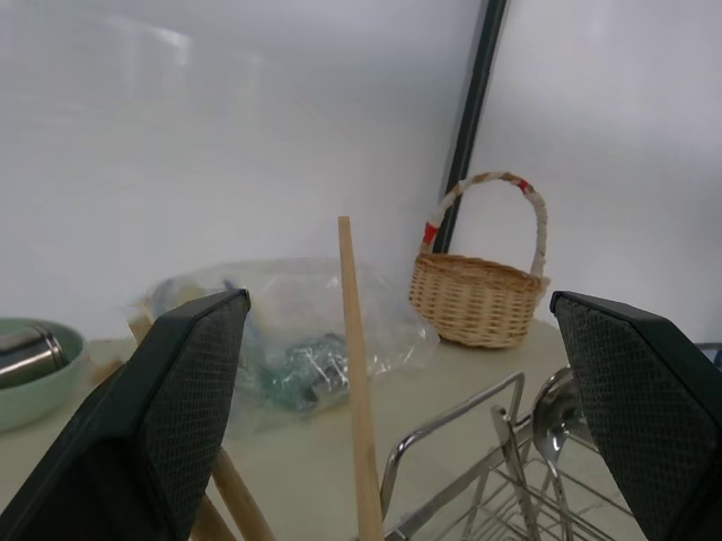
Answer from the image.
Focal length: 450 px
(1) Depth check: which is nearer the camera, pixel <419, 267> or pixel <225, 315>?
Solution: Pixel <225, 315> is nearer the lens.
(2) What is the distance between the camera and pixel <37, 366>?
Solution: 0.375m or so.
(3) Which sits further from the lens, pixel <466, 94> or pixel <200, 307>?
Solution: I'd go with pixel <466, 94>.
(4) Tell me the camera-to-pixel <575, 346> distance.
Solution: I'd say 0.094m.
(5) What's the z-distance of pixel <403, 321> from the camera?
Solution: It's roughly 0.522m from the lens.
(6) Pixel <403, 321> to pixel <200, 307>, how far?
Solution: 0.447m
